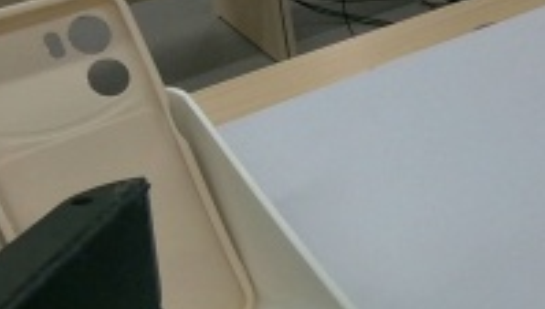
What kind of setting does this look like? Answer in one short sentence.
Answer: It looks like an indoor workspace with a pale tabletop edged in light wood.
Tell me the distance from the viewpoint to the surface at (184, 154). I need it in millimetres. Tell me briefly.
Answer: Somewhere near 279 mm.
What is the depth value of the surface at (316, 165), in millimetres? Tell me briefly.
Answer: About 376 mm from the camera.
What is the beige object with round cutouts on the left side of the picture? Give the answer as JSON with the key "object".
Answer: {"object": "phone case"}
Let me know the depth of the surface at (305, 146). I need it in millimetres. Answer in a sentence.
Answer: The camera is 397 mm from the surface at (305, 146).
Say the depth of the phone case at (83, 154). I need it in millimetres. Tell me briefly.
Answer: Estimated at 277 mm.
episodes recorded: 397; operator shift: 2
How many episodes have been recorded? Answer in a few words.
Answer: 397 episodes
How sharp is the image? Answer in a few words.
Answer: Soft and slightly blurry
